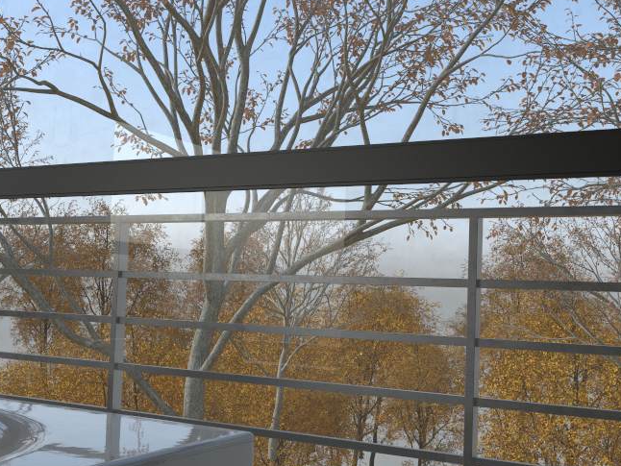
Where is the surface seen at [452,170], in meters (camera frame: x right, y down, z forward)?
(0.31, -0.14, 1.88)

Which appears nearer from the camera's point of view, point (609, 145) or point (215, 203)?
point (609, 145)

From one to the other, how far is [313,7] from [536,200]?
1419cm

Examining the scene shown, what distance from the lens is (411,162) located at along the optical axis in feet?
6.30

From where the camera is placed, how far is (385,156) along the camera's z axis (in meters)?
1.95

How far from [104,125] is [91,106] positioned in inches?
328

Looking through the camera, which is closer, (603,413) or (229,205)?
(229,205)

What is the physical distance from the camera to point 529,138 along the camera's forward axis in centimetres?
181

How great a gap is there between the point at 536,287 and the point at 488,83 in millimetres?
1841

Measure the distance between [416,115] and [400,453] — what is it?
360 inches

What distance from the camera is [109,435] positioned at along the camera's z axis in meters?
1.27

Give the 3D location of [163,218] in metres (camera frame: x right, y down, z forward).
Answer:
(-0.91, -0.09, 5.26)

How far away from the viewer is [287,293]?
42.3m

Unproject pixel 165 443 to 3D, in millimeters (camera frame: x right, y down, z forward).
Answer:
(-212, 308, 1230)

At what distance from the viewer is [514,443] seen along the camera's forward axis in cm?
5058

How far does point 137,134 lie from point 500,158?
35.6 feet

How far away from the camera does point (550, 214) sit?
4916 millimetres

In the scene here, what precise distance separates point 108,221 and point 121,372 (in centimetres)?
97

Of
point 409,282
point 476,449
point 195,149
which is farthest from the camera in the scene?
point 195,149

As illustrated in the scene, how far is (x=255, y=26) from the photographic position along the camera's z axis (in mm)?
15552

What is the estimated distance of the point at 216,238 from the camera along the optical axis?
1460 centimetres

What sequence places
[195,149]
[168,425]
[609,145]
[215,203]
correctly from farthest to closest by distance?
[215,203], [195,149], [609,145], [168,425]
